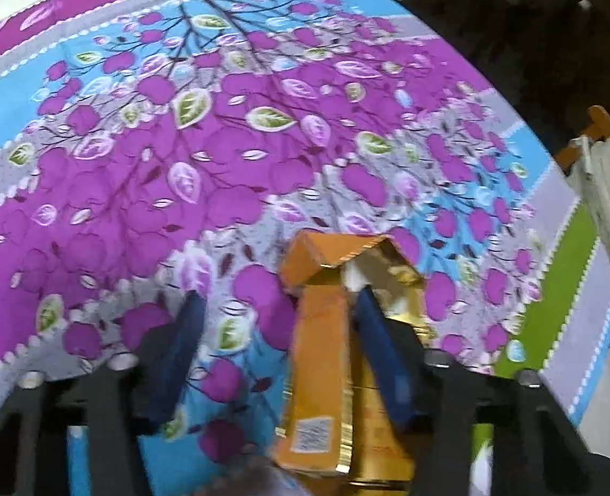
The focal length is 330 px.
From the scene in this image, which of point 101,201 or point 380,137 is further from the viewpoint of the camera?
point 380,137

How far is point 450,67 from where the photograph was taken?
0.792ft

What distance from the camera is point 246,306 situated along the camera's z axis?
0.13 metres

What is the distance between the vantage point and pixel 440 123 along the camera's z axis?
20.4cm

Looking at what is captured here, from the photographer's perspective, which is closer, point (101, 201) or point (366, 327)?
point (366, 327)

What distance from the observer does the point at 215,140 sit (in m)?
0.16

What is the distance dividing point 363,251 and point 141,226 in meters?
0.10

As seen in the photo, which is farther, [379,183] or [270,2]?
[270,2]

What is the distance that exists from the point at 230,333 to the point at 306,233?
5.0cm

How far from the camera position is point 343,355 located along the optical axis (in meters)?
0.09

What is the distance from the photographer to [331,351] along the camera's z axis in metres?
0.10

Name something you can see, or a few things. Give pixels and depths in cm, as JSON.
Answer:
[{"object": "purple flowered tablecloth", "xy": [182, 121], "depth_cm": 15.5}]

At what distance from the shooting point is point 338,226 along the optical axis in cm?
15.6

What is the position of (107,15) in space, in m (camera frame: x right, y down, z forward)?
(-0.153, -0.179, 0.173)

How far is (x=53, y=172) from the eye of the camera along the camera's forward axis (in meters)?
0.13

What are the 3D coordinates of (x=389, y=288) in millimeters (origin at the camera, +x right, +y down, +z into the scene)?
(31, 15, 119)

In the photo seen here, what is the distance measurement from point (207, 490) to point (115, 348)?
7.0cm

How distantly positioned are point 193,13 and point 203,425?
10.35 inches
